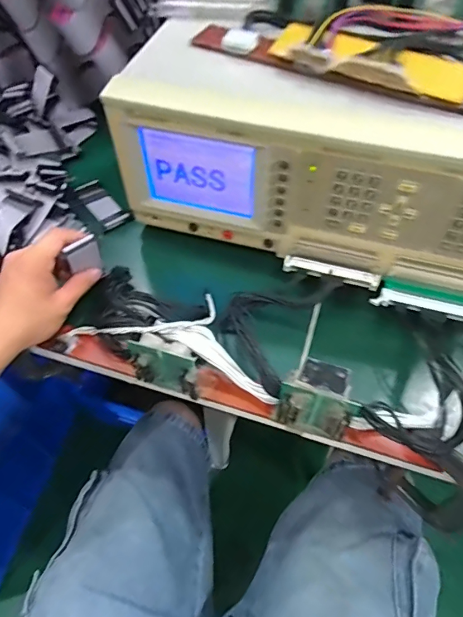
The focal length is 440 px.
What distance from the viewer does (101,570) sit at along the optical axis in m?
0.482

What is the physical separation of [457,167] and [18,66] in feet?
2.367

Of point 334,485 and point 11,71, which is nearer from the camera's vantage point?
point 334,485

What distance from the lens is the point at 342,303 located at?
0.497 m

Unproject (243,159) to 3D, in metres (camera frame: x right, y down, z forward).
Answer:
(0.012, -0.147, 0.436)

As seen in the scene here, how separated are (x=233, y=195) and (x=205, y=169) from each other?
4.0cm

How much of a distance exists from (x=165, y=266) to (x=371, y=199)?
0.252 metres

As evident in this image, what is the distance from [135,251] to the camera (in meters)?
0.557

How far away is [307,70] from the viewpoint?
16.97 inches

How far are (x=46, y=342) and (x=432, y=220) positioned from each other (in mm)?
403

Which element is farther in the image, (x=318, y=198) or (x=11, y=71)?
(x=11, y=71)

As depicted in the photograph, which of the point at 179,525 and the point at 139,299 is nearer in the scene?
the point at 139,299

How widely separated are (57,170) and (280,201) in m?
0.354

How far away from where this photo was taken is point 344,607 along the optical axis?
448mm

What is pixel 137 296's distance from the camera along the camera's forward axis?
48.2 cm

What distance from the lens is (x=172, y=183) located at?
19.34 inches

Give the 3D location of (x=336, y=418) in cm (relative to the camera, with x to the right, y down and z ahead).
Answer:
(8.7, 9.1, 36.5)

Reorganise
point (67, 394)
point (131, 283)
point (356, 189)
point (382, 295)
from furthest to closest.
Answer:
point (67, 394) → point (131, 283) → point (382, 295) → point (356, 189)

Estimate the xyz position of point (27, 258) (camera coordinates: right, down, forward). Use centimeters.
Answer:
(-19.8, -4.8, 42.8)

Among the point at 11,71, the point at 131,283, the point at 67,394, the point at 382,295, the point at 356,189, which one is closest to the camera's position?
the point at 356,189

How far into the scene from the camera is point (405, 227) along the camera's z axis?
1.425 ft

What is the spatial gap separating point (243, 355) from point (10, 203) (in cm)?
33.3

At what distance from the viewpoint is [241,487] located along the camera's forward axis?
1133 millimetres
